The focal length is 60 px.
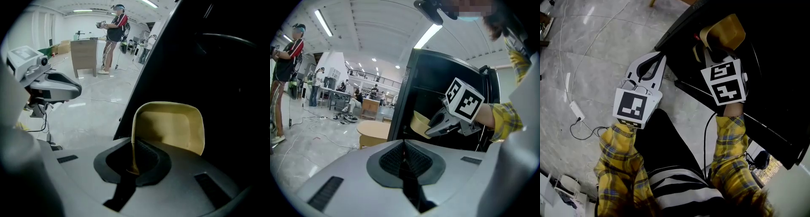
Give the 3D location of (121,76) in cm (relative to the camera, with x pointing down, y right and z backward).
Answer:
(-85.0, -35.5, -158.0)

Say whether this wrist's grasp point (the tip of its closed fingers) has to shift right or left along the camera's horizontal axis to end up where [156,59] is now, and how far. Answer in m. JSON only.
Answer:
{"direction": "right", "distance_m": 0.046}

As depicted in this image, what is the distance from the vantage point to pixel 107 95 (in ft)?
3.523

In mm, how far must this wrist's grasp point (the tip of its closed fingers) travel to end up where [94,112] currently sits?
923

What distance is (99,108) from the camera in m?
0.899

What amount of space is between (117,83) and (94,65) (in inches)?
24.31

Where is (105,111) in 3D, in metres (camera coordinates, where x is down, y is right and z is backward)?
(0.047, -0.434, -0.910)

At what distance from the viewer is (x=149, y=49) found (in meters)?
2.494

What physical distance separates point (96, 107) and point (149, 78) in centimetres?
98.4

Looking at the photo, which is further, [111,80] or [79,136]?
[111,80]

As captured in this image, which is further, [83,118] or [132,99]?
[83,118]

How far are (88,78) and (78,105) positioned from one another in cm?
72.7

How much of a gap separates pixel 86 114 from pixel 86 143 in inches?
15.22

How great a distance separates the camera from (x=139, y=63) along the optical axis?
282.5 cm

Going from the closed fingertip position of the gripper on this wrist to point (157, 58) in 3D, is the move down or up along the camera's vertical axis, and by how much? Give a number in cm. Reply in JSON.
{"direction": "up", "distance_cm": 14.2}

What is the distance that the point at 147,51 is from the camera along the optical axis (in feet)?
8.461

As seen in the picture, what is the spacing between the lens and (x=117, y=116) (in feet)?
3.079

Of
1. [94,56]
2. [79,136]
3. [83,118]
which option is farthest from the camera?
[94,56]

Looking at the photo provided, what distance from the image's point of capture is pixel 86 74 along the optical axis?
118.0 centimetres

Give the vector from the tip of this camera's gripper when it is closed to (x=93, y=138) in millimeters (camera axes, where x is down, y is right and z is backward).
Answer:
(314, -494, -551)

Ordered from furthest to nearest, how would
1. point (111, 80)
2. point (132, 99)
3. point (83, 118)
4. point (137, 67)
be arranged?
1. point (137, 67)
2. point (111, 80)
3. point (83, 118)
4. point (132, 99)

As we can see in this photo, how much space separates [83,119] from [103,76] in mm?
1106

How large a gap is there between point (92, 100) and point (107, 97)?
0.254 meters

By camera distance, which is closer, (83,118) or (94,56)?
(83,118)

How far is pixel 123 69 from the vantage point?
5.981 ft

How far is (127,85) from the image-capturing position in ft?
4.646

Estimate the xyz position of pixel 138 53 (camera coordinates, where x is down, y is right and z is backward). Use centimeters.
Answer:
(-299.3, 19.4, -290.1)
